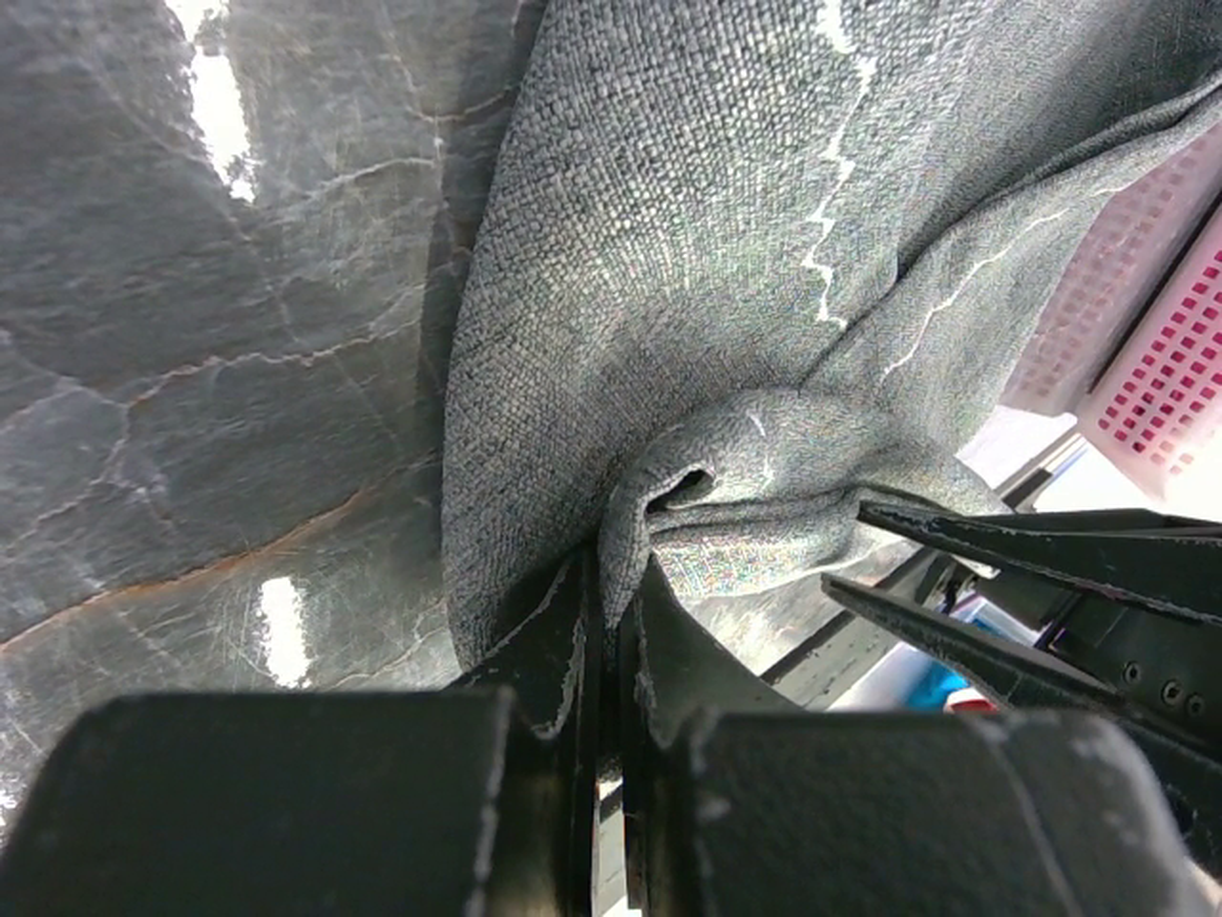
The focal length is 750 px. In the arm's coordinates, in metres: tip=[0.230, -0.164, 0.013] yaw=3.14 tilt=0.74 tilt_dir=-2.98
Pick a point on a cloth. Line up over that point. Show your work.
Cloth: at (783, 228)
Spot straight below the gripper: (592, 537)
Error right in the image ≈ 0.043 m
Error up in the image ≈ 0.055 m
Image right, in the arm's axes = (cos(yaw), sin(yaw)) = (cos(3.14), sin(3.14)) = (-1.000, 0.002)
Image up, in the arm's axes = (-sin(yaw), cos(yaw)) = (-0.002, -1.000)
Move = error right × image right + error up × image up = 0.043 × (-1.000, 0.002) + 0.055 × (-0.002, -1.000) = (-0.043, -0.055) m
Goal = tip + move = (0.230, -0.164) + (-0.043, -0.055) = (0.187, -0.219) m
Distance to move = √((-0.043)² + (-0.055)²) = 0.070 m
Lined up before moving (within 0.02 m)? 0.070 ≥ 0.02, so no
